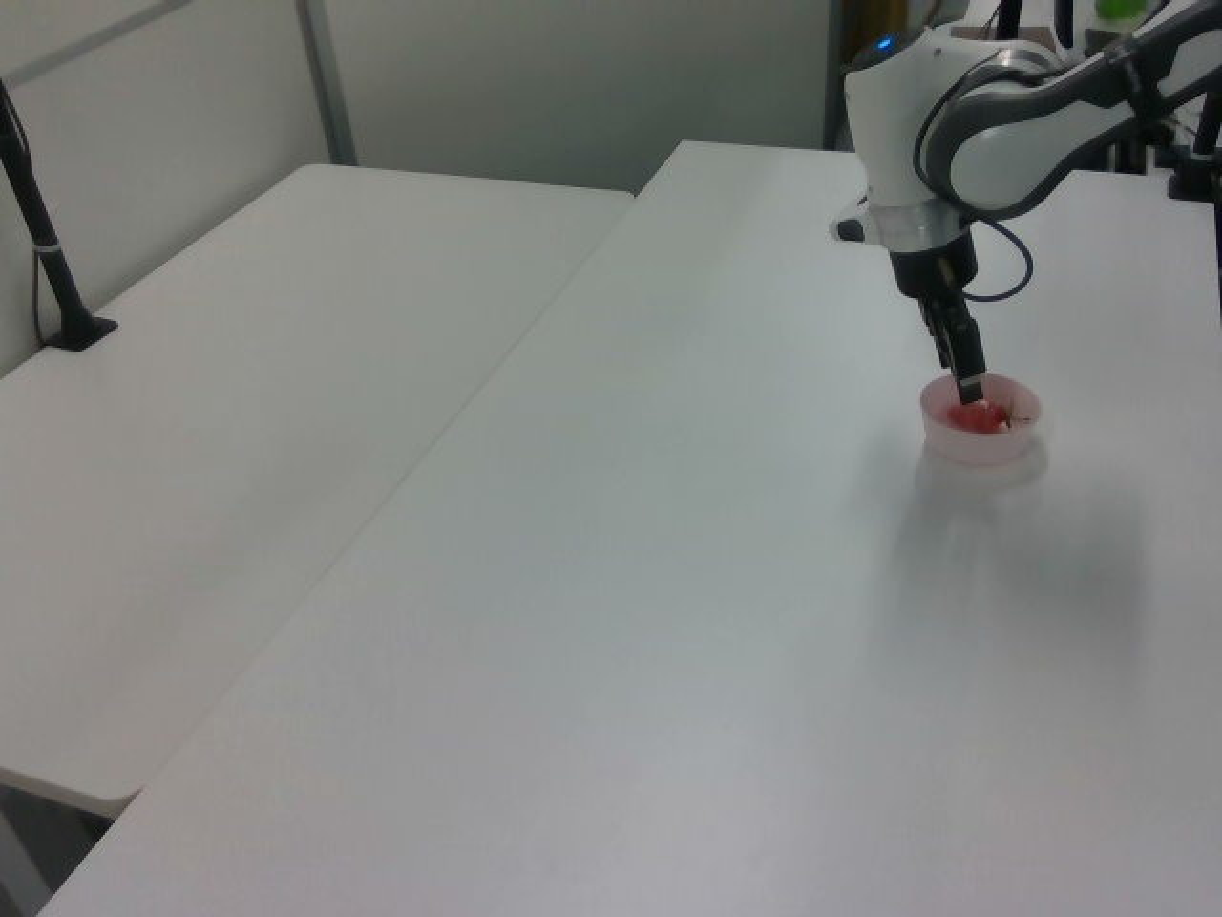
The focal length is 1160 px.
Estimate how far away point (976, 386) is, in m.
1.118
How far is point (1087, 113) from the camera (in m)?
0.854
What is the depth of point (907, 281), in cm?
108.2
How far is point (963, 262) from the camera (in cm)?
106.2
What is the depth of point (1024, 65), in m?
0.930
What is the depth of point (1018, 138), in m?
0.872
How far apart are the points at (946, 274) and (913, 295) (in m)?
0.037
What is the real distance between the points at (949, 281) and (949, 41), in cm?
21.2
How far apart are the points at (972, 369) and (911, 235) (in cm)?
14.5
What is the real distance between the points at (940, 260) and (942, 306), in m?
0.044
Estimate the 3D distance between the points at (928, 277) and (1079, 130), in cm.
22.5
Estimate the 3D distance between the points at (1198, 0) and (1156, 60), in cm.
4.5
